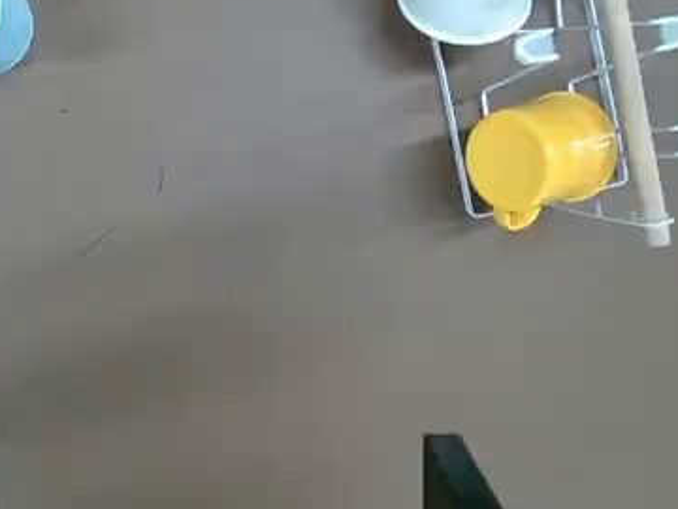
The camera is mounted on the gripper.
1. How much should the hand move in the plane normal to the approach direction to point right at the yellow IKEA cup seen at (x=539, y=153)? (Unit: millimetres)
The sideways and vertical offset from the gripper's axis to the yellow IKEA cup seen at (x=539, y=153) is 179 mm to the right and 40 mm up.
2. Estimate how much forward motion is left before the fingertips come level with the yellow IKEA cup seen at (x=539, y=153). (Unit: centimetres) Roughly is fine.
It's 29 cm.
